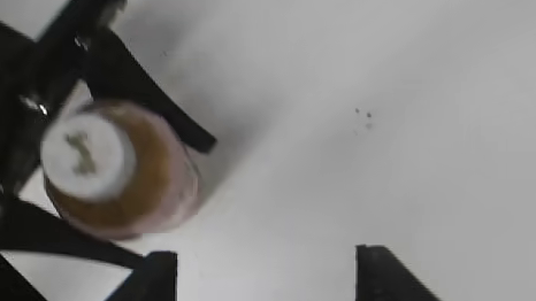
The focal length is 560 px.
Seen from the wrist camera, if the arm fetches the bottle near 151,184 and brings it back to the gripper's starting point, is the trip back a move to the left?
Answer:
No.
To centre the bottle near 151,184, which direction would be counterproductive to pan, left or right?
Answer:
Right.
